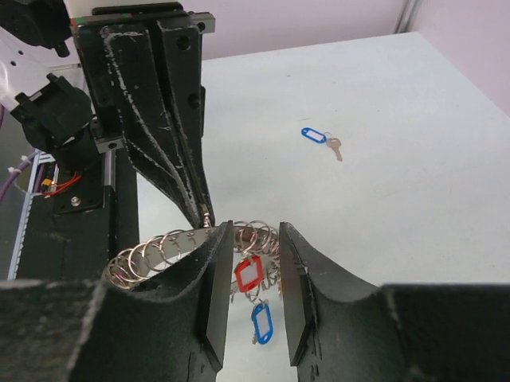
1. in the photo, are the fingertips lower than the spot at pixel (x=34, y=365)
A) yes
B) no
B)
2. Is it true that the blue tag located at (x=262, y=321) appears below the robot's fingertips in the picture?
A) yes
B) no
A)
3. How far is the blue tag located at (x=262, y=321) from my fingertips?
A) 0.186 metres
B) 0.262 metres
B)
